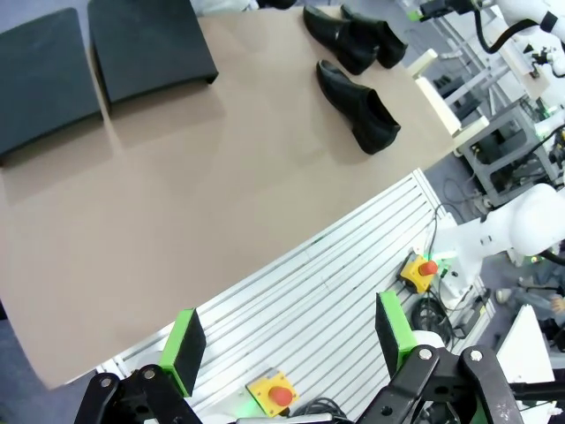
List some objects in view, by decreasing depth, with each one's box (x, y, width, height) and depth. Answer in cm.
1. black leather shoe: [341, 4, 67, 65]; 82.7 cm
2. black leather shoe: [303, 5, 74, 70]; 75.2 cm
3. black leather shoe: [316, 60, 85, 95]; 67.3 cm
4. black box: [88, 0, 130, 104]; 49.2 cm
5. black box: [0, 9, 100, 146]; 40.5 cm

